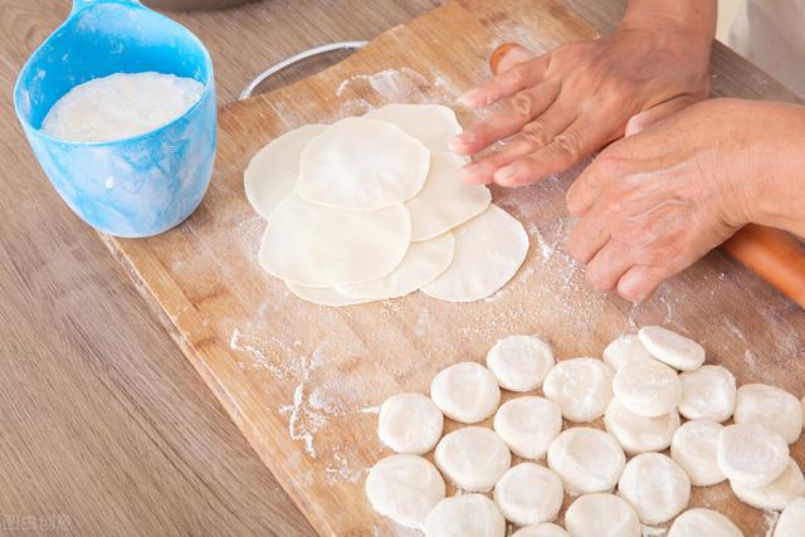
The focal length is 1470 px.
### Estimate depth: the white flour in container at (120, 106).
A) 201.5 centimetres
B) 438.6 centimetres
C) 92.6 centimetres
C

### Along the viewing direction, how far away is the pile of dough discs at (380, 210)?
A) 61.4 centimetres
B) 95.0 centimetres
B

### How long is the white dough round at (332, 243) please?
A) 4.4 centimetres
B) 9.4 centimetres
B

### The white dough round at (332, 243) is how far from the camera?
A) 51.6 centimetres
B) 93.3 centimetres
B

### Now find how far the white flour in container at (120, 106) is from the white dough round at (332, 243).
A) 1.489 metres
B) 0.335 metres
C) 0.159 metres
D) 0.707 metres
C

